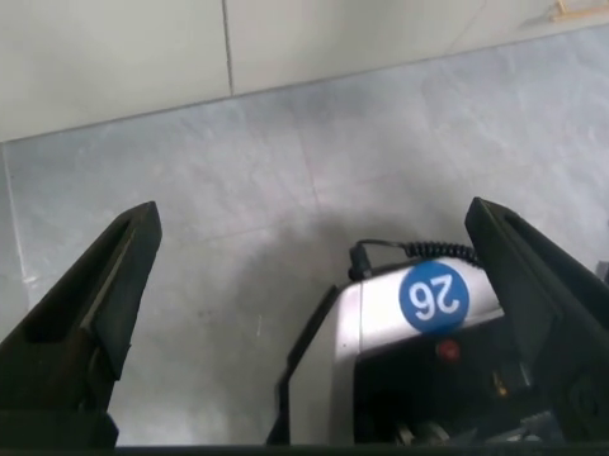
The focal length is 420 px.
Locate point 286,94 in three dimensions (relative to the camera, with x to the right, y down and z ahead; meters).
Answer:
(-0.038, -0.263, 0.820)

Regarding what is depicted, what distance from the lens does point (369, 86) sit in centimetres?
85.2

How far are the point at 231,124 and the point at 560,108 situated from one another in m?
0.714

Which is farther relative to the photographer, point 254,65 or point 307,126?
point 307,126

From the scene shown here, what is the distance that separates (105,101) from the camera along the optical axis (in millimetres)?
567

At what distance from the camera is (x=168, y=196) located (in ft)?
2.499

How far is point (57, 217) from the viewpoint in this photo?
726mm

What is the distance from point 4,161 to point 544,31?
3.420ft

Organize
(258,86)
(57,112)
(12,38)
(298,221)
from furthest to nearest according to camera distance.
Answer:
(298,221) → (258,86) → (57,112) → (12,38)

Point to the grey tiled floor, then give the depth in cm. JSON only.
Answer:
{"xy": [261, 165], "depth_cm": 79.8}

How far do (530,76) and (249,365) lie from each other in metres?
0.850

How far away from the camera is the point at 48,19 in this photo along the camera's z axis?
0.395 metres

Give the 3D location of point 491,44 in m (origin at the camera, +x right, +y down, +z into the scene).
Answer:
(0.350, -0.345, 0.799)

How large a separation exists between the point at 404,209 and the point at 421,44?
0.298 metres

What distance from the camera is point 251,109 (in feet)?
2.645

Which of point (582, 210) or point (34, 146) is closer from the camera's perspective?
point (34, 146)

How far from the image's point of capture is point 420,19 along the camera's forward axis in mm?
626

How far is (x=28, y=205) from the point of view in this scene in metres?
0.720
